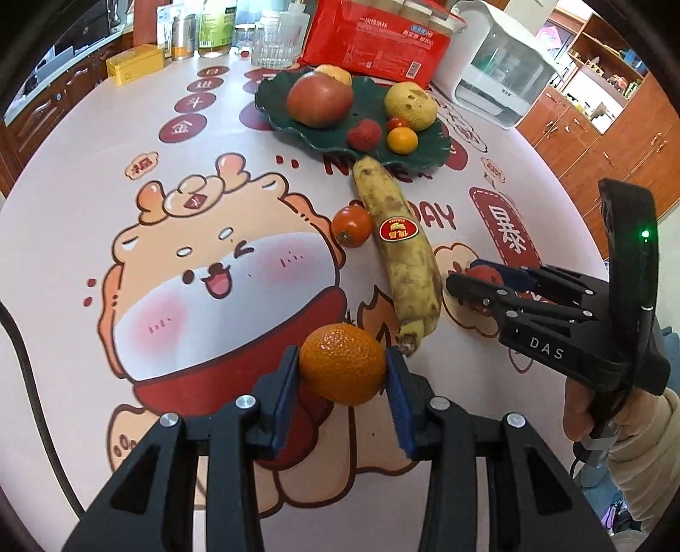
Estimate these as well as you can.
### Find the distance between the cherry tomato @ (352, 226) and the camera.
17.1 centimetres.

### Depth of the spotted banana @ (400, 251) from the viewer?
15.5 centimetres.

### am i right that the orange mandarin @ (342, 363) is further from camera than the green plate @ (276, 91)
No.

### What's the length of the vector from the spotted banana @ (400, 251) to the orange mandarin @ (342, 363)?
8.4 centimetres.

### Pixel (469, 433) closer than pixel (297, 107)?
Yes.

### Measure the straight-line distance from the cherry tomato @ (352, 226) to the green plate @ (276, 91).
21.6 centimetres.

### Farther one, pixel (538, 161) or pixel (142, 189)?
Pixel (538, 161).

